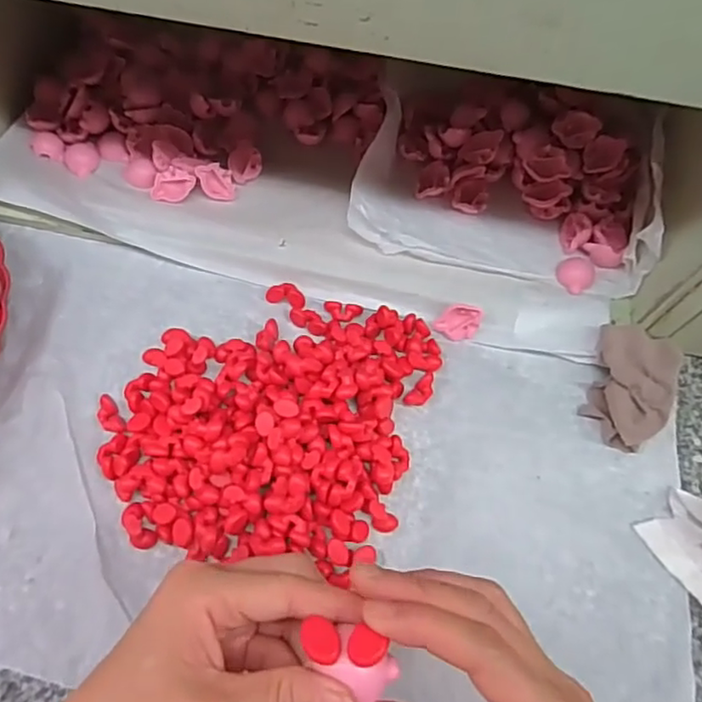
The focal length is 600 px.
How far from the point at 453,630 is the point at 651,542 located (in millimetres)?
279

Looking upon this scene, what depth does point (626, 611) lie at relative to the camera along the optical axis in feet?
1.385

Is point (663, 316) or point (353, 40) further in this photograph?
point (663, 316)

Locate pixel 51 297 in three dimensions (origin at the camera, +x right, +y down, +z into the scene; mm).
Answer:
(-242, -44, 462)

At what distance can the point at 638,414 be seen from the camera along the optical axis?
1.498ft

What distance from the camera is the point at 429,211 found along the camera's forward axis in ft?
1.721

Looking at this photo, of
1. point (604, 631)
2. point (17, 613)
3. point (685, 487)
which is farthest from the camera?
point (685, 487)

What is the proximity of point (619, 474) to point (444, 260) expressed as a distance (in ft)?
0.674

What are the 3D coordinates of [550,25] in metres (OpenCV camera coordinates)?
(0.087, -0.145, 0.270)

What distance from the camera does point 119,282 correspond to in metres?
0.477

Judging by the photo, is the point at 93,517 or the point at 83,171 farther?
the point at 83,171

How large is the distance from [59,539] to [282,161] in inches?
13.80

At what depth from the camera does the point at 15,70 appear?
477 millimetres

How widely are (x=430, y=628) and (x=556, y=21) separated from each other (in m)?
0.256

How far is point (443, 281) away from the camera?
1.636 ft

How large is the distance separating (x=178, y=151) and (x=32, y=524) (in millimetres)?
316

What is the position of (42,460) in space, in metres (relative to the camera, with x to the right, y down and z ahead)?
(-0.218, 0.076, 0.406)

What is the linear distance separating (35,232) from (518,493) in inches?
17.33

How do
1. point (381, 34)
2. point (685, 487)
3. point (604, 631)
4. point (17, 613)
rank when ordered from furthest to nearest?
point (685, 487)
point (604, 631)
point (17, 613)
point (381, 34)

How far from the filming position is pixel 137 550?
1.297 feet

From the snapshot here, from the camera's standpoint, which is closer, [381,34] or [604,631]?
[381,34]

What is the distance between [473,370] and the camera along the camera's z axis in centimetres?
47.7

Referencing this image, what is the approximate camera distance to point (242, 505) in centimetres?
39.2
